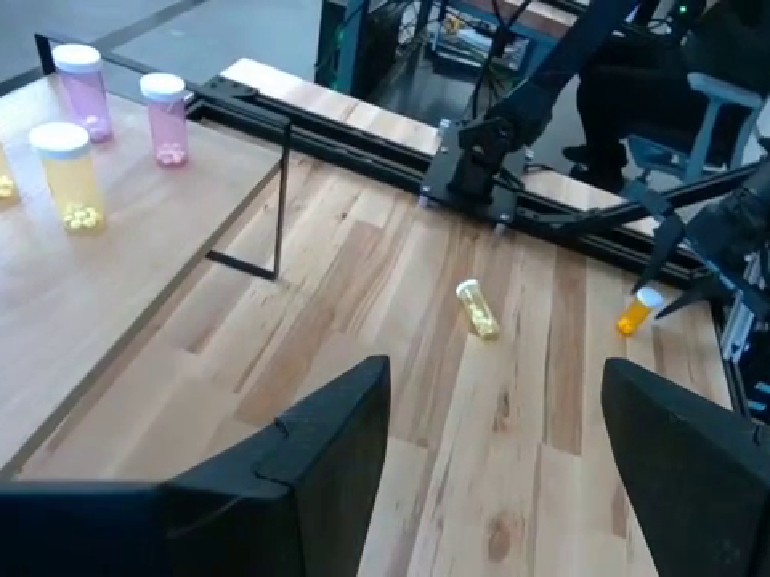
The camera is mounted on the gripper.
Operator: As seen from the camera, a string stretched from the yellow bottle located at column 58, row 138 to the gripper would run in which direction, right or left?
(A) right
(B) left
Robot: (A)
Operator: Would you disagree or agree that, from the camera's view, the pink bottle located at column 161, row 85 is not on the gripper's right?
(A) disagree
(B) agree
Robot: (B)
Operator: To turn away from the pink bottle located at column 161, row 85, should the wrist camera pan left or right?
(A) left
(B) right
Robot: (B)
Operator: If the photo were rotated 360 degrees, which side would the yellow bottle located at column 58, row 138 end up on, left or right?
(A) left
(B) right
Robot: (A)
